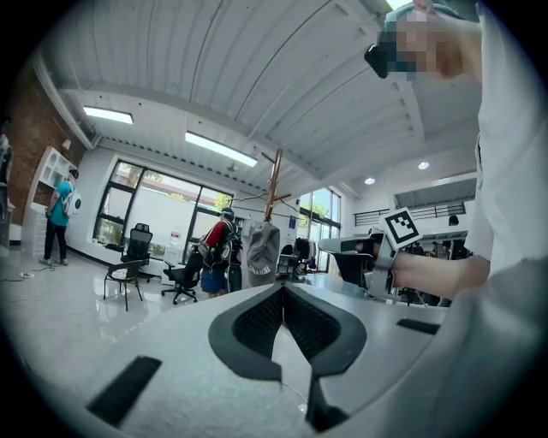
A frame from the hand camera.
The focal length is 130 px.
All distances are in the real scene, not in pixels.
direct distance pixel column 231, row 155–pixel column 166, row 292:
9ft
pixel column 338, row 156–pixel column 305, row 209 distance:
11ft
straight-line distance pixel column 181, row 228 to pixel column 178, row 233:
2ft
nearest pick (pixel column 189, row 219, pixel column 178, row 233):
pixel column 178, row 233
less depth (pixel column 181, row 228 vs pixel column 231, row 155):
pixel column 231, row 155
pixel column 338, row 156 observed depth:
7ft
depth reading for pixel column 305, row 209:
17ft
